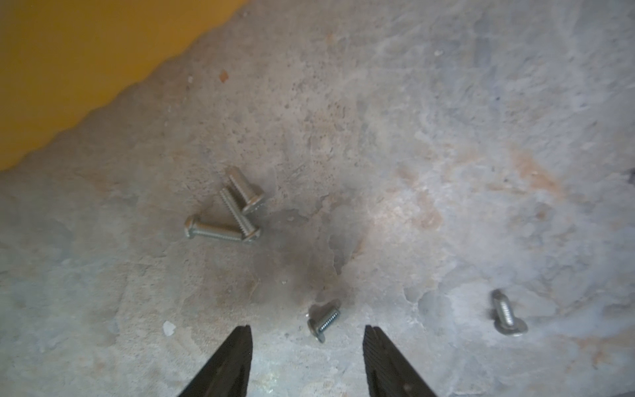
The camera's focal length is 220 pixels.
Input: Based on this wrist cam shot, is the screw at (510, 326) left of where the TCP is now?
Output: No
